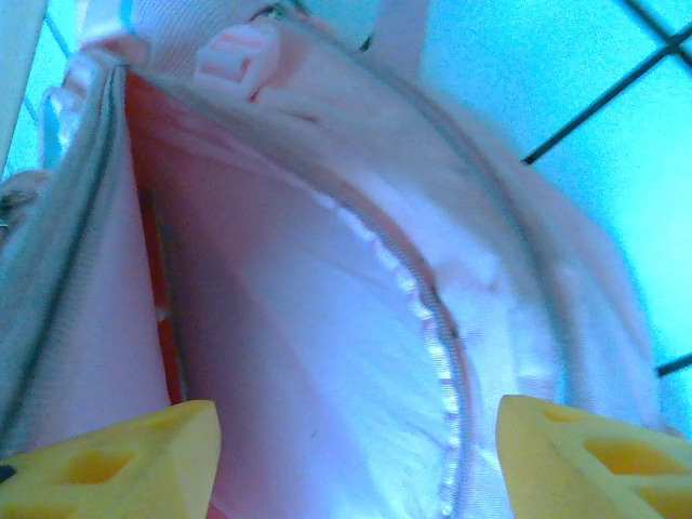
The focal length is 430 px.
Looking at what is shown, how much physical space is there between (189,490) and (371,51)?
211 mm

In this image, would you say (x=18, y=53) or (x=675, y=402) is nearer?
(x=675, y=402)

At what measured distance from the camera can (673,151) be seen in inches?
6.17

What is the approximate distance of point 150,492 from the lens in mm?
65

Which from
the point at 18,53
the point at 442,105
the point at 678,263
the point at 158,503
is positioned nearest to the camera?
the point at 158,503

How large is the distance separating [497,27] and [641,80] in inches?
2.42

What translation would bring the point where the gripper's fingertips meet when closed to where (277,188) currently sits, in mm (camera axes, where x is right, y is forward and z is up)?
(-34, 104, 69)

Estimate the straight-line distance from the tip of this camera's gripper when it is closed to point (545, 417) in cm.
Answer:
3.8

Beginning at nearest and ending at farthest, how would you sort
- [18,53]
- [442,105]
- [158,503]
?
1. [158,503]
2. [442,105]
3. [18,53]

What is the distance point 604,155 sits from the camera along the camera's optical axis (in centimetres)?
16.9

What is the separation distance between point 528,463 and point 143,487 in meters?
0.065

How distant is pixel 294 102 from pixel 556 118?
117 mm

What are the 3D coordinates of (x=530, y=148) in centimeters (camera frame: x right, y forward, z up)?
(8.0, 18.4, 5.0)

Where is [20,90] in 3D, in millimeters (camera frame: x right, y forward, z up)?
(-357, 464, 190)

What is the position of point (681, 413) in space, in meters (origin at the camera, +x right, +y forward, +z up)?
(0.133, 0.168, -0.059)

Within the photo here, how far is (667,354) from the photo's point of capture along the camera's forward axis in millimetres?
167

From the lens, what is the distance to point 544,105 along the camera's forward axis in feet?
0.584

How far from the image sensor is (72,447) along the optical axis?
0.071 m

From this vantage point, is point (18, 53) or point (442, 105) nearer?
point (442, 105)

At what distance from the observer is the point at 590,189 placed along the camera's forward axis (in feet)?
0.569

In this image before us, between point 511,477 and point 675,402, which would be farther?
point 675,402

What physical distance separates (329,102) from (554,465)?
0.578ft

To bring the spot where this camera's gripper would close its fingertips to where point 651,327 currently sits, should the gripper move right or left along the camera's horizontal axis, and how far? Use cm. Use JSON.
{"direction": "right", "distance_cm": 12.0}

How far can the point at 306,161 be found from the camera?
18.6cm

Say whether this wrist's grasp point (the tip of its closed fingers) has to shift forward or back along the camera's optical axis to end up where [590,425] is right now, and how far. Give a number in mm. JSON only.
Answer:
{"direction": "back", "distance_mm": 19}

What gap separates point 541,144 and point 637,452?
143 millimetres

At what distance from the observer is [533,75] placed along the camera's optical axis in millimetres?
179
